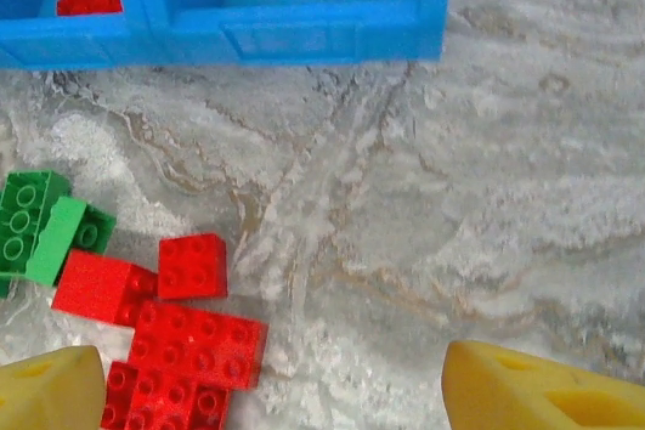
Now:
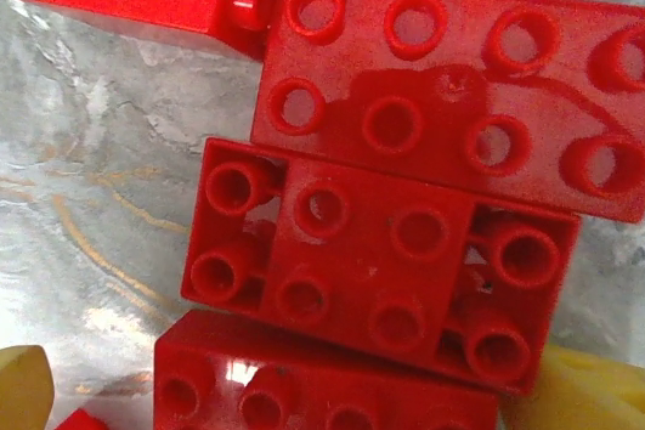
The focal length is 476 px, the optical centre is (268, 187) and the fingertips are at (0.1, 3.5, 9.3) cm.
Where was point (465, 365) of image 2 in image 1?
out of view
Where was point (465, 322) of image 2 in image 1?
out of view
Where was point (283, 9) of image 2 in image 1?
[140, 315]
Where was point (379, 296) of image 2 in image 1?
[161, 421]
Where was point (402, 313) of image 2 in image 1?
[170, 428]
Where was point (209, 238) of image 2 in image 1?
[108, 399]
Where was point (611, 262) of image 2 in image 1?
[265, 412]
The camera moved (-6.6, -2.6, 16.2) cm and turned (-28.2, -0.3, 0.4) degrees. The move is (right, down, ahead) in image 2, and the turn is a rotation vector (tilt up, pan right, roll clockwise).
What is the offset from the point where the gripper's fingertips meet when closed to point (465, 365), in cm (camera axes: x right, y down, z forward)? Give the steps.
Match in image 1: out of view, so can't triangulate
Estimated depth ≈ 8.0 cm
Right of the camera = (x − centre x) × depth ÷ focal length = (465 − 268) × 8.0 ÷ 476 = 3.3 cm
Down from the camera = (y − centre y) × depth ÷ focal length = (365 − 187) × 8.0 ÷ 476 = 3.0 cm
Offset = (right, down, depth) − fingertips = (3.3, 3.0, 8.0) − (0.1, 3.5, 9.3) = (3.2, -0.5, -1.3) cm
Between the fingers? maybe
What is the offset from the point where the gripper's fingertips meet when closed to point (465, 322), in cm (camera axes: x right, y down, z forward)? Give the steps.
Match in image 1: out of view, so can't triangulate
Estimated depth ≈ 7.9 cm
Right of the camera = (x − centre x) × depth ÷ focal length = (465 − 268) × 7.9 ÷ 476 = 3.3 cm
Down from the camera = (y − centre y) × depth ÷ focal length = (322 − 187) × 7.9 ÷ 476 = 2.2 cm
Offset = (right, down, depth) − fingertips = (3.3, 2.2, 7.9) − (0.1, 3.5, 9.3) = (3.2, -1.3, -1.4) cm
Between the fingers? maybe
